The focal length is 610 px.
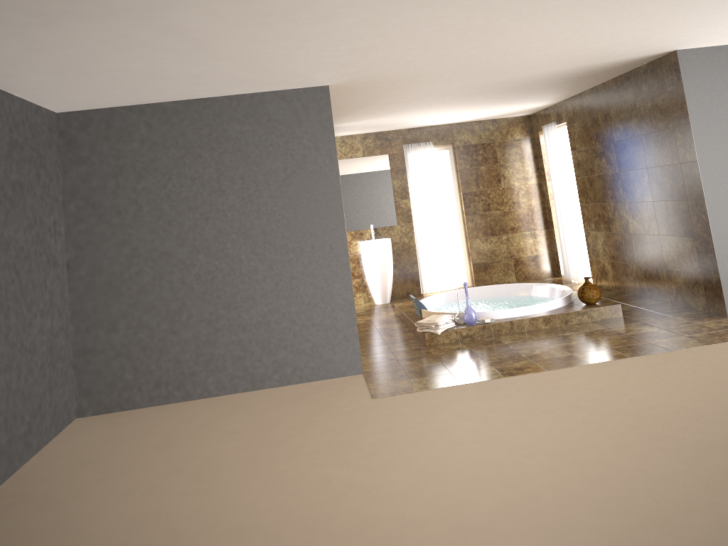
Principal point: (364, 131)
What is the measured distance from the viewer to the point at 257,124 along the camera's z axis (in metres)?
5.39

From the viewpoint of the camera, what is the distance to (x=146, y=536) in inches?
112

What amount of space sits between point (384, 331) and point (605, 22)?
13.5ft

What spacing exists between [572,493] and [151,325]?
3.55m

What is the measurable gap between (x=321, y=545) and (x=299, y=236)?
2.86m

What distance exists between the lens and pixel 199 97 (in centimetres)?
532

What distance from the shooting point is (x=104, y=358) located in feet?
16.4

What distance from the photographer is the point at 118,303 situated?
508cm

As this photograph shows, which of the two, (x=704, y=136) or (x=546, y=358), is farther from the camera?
(x=704, y=136)

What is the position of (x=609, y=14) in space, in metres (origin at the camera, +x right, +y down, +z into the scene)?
(1.72, -0.82, 4.30)

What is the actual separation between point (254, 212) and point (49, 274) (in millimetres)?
1626

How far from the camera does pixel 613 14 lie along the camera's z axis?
4310 mm

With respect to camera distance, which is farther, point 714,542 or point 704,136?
point 704,136

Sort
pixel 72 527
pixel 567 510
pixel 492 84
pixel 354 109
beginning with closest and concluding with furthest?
pixel 567 510 < pixel 72 527 < pixel 492 84 < pixel 354 109

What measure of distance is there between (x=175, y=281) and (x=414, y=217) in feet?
15.4

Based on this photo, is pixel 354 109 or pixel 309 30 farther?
pixel 354 109

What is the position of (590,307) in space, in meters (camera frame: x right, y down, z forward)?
(2.26, 1.75, 6.13)

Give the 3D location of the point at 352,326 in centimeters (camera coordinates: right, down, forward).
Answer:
(-9, 166, 523)

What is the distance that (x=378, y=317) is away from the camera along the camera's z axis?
774 cm

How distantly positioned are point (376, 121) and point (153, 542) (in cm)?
586

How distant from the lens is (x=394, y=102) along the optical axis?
6.83 meters

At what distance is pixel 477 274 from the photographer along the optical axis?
9.22 m

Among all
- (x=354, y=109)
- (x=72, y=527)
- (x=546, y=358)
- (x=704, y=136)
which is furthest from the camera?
(x=354, y=109)
